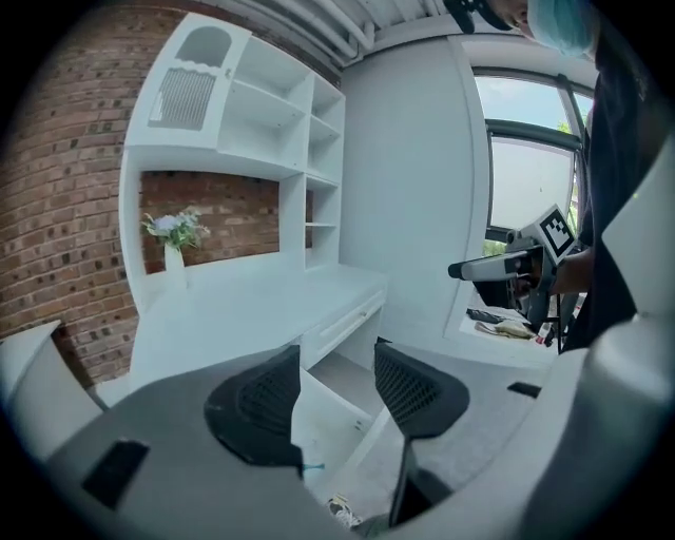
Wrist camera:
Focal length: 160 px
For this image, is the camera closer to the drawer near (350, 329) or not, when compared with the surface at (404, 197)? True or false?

True

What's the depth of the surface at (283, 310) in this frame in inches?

18.4 inches

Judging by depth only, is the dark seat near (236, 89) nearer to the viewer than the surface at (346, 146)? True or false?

Not visible

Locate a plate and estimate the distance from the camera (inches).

Not in this picture

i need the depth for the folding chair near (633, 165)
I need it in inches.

No folding chair in view

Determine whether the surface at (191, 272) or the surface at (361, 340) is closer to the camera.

The surface at (191, 272)

